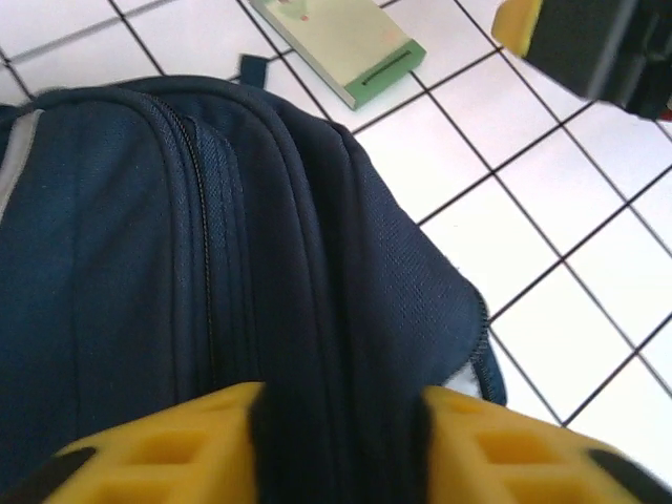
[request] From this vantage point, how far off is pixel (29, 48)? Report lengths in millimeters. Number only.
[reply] 342
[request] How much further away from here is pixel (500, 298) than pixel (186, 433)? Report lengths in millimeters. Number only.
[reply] 282
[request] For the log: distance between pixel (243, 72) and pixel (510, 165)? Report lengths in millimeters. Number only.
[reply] 260
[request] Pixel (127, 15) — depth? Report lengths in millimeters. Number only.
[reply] 365
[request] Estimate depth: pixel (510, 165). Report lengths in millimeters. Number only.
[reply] 389
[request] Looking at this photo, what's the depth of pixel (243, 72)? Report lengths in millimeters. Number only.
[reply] 365
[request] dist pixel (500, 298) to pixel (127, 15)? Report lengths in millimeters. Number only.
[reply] 410
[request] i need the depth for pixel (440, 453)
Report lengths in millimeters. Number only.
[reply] 74
